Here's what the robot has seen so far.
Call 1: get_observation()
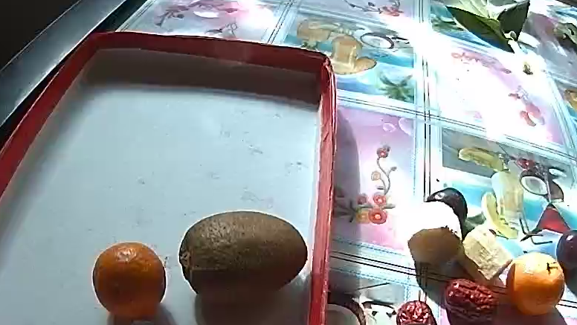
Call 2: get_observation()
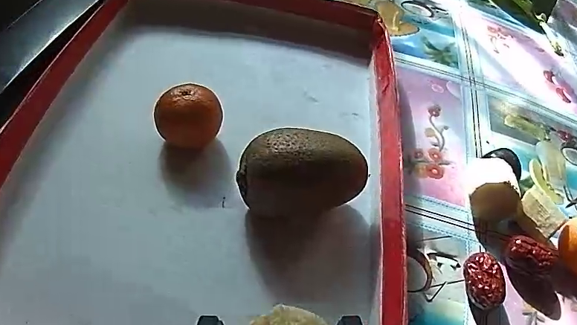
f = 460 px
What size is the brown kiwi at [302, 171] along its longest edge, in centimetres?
Around 6.1 cm.

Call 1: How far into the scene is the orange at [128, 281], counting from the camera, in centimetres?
Around 20.1 cm.

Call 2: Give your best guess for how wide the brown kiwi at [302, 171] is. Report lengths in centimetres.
Around 4.0 cm.

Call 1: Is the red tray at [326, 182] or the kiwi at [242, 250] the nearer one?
The kiwi.

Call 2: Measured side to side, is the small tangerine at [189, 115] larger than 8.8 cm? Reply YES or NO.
NO.

